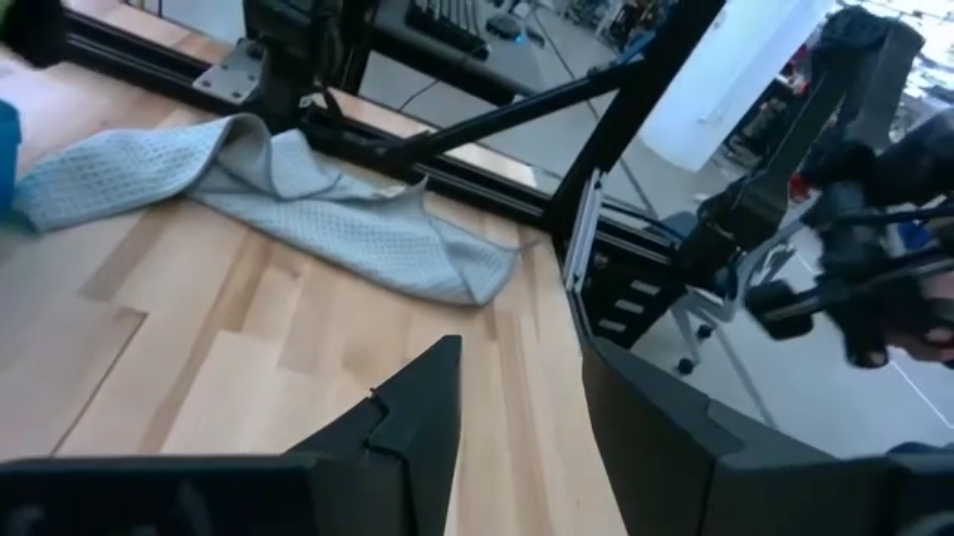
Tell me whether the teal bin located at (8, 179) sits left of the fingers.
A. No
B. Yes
B.
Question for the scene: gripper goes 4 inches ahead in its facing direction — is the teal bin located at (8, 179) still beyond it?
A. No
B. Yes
B.
